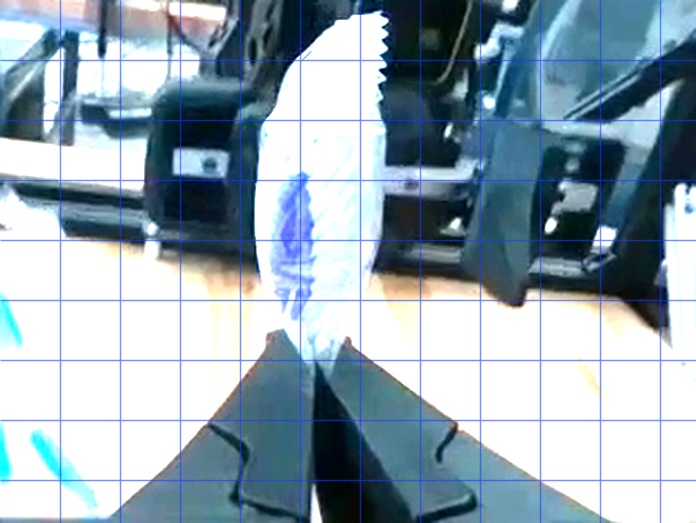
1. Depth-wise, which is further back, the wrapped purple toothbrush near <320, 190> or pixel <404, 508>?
the wrapped purple toothbrush near <320, 190>
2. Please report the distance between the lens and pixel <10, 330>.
19.9cm
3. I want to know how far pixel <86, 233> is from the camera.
57.8cm
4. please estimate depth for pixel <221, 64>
53.6cm
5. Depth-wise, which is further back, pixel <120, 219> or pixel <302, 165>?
pixel <120, 219>
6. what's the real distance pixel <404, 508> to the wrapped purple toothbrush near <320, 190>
4.5cm
